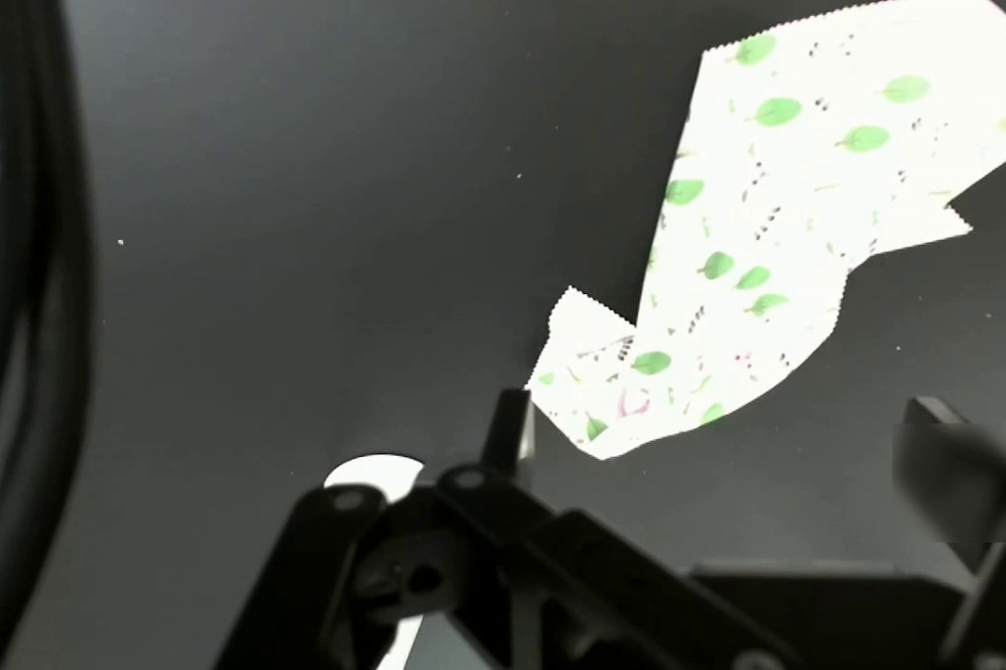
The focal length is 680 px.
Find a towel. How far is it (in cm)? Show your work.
Location: (764, 205)
Opposite edges: (694, 88), (846, 278)
Size in the image = √((846 − 694)² + (278 − 88)²) = 243 px
Physical size ≈ 11.0 cm
Distance = focal length × physical size / size in the image = 680 × 11.0 / 243 = 30.8 cm
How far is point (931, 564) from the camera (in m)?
0.460
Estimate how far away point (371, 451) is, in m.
0.407
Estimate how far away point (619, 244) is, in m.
0.329
